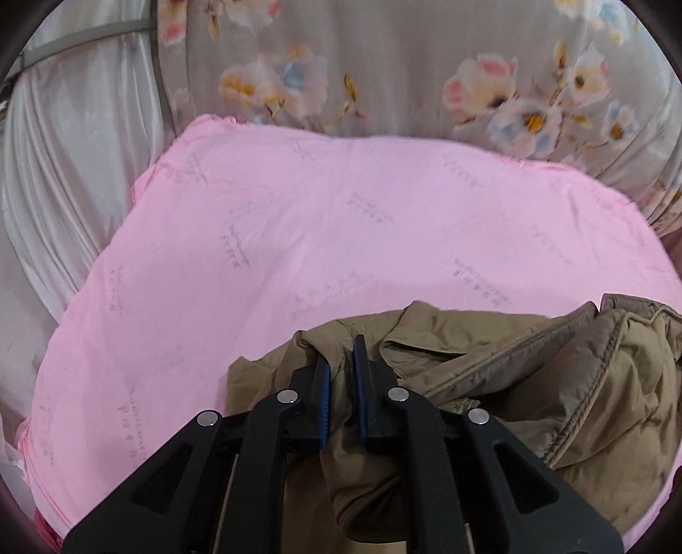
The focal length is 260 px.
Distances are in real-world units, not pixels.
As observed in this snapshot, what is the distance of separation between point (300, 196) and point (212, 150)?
0.766 feet

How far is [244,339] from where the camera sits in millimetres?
260

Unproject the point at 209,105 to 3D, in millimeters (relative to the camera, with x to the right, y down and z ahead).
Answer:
(-348, -456, 528)

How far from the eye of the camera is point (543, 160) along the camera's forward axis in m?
0.52

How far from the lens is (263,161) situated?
1.499 ft

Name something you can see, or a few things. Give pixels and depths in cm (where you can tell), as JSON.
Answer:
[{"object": "tan quilted jacket", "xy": [576, 384]}, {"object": "pink printed sheet", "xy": [299, 239], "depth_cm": 36.8}]

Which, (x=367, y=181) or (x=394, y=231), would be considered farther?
(x=367, y=181)

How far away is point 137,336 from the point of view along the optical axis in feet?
0.83

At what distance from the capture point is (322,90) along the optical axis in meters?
0.49

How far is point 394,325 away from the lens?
204mm

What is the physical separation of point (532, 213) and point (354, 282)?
40.0 centimetres

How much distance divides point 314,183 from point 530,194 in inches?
18.21

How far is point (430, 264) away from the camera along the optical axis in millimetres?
339

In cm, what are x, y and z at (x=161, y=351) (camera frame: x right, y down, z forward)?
(-20.6, 8.7, 24.3)

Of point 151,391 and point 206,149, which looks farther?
point 206,149

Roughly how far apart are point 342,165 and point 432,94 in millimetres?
277

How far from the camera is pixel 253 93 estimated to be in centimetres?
50.5

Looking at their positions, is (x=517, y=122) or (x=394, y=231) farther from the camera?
(x=517, y=122)
